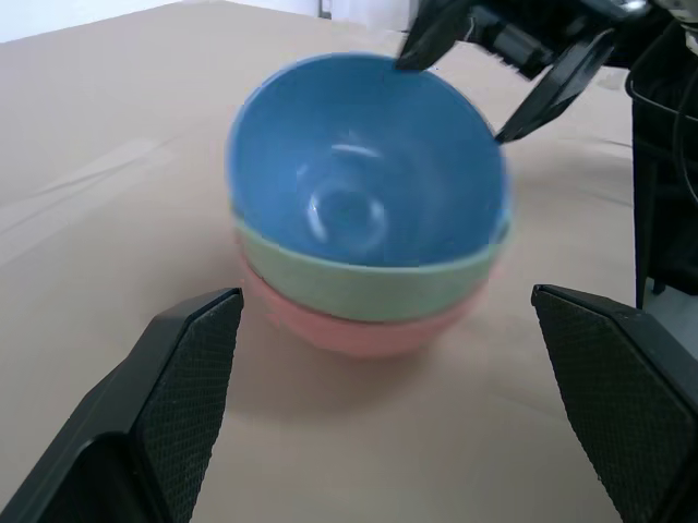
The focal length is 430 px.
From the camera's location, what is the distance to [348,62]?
222 millimetres

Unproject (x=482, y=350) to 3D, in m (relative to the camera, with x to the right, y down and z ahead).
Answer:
(0.074, 0.048, 0.237)

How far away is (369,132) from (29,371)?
0.729ft

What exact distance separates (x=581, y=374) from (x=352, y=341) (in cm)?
11.9

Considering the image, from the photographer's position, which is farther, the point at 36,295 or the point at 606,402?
the point at 36,295

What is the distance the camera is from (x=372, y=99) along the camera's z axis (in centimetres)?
23.7

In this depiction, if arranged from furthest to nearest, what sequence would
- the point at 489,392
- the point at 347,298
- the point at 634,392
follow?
the point at 489,392
the point at 347,298
the point at 634,392

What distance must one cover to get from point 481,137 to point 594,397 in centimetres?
16.8

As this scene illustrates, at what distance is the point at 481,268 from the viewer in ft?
0.607

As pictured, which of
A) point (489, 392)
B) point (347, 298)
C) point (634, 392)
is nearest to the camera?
point (634, 392)

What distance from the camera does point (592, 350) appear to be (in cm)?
7.9

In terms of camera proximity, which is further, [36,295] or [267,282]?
[36,295]

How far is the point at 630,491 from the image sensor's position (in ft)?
0.224

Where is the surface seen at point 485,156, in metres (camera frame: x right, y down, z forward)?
(0.069, -0.054, 0.217)

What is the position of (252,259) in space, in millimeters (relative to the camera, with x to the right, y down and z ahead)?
(-41, -1, 185)

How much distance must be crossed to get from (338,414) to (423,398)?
0.043 metres

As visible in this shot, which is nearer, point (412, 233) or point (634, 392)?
point (634, 392)

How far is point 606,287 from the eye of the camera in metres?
0.281

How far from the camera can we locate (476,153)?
223 millimetres

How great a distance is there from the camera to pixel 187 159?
0.388 m

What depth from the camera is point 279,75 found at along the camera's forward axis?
0.210 m

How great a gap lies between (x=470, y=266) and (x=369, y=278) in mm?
44

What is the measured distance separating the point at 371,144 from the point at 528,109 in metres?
0.088
